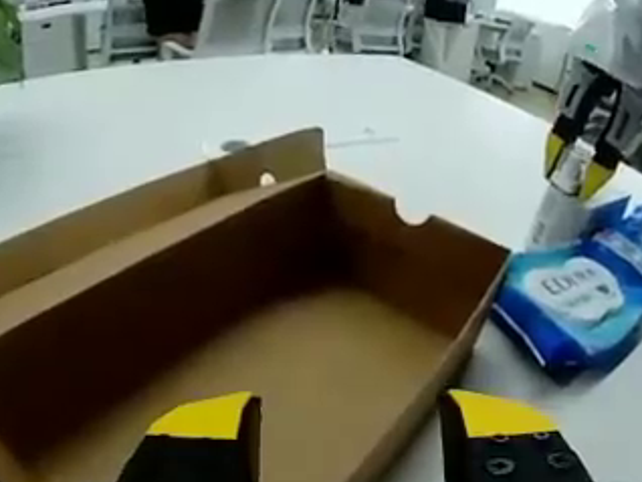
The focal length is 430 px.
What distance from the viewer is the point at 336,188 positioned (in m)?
0.316

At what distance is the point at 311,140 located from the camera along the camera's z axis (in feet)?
1.096

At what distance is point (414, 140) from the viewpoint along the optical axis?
2.084 feet

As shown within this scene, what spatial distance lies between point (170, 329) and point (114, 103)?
1.878ft

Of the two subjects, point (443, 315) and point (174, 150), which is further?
point (174, 150)

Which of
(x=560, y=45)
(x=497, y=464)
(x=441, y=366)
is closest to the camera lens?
(x=497, y=464)

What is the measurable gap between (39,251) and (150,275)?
154 millimetres

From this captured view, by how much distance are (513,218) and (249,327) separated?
33.3cm

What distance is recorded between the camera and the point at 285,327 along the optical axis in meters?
0.306

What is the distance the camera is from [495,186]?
528 mm

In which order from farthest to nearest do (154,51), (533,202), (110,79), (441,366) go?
(154,51), (110,79), (533,202), (441,366)

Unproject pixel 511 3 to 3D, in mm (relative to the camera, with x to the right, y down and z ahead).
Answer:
(2528, -3182, 4662)

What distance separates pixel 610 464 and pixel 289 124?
0.597m

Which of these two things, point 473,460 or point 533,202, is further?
point 533,202

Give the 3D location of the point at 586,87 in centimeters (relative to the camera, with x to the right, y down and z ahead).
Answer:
(23.6, -13.5, 31.0)

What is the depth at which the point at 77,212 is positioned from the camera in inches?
13.08

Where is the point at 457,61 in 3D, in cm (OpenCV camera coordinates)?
(127.2, -168.8, 362.3)

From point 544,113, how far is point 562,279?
13.246 ft

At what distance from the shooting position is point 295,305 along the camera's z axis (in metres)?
0.324

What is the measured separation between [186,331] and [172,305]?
0.089ft

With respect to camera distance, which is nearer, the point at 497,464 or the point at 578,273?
the point at 497,464

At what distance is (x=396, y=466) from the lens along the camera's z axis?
22.0cm

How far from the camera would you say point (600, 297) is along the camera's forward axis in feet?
0.982
